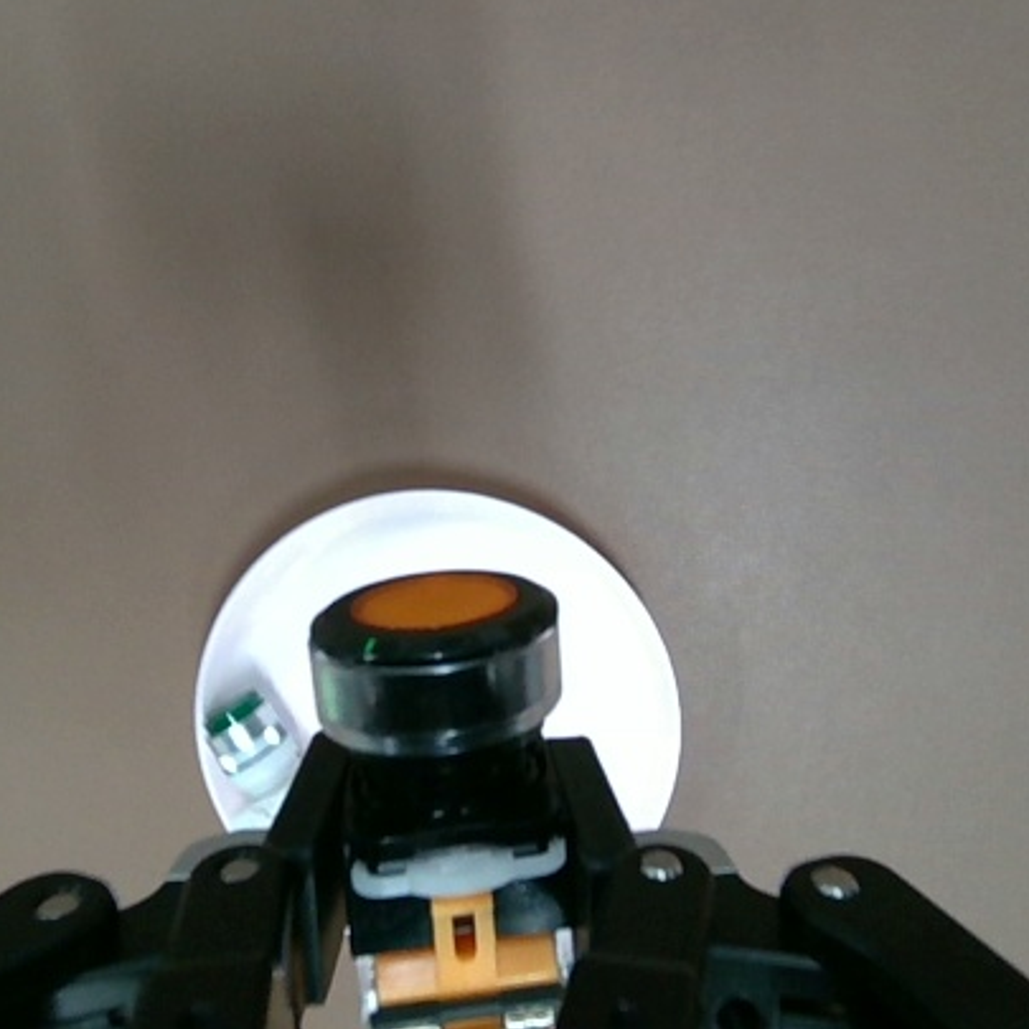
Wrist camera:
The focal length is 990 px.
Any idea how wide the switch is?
approx. 1.3 inches
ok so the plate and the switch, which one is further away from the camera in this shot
the plate
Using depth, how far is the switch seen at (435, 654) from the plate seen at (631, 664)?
approx. 10.0 inches
